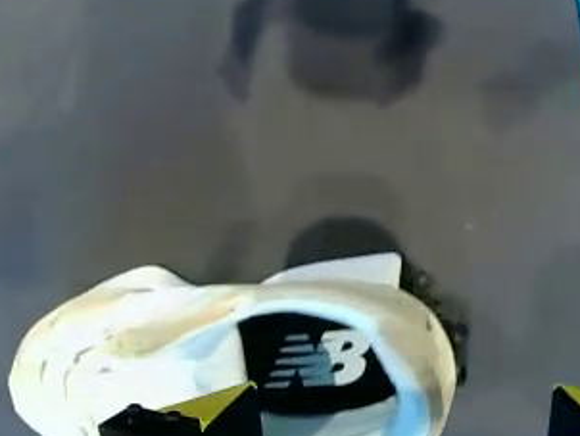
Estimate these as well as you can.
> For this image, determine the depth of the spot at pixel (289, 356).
around 20.0 cm
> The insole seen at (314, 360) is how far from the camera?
around 19.7 cm
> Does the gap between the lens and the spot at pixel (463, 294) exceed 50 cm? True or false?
false
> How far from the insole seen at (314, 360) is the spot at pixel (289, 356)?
around 1.3 cm
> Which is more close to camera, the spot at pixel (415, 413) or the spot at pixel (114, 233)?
the spot at pixel (415, 413)
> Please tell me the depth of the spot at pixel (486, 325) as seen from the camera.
around 22.3 cm
